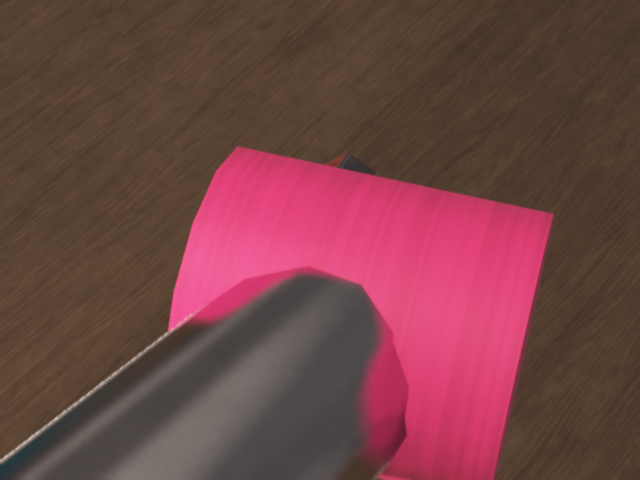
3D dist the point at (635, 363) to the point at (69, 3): 120 centimeters
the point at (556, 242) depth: 206 centimeters
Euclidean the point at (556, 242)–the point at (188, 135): 63 centimeters
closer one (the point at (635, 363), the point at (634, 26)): The point at (635, 363)
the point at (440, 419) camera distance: 44 centimeters
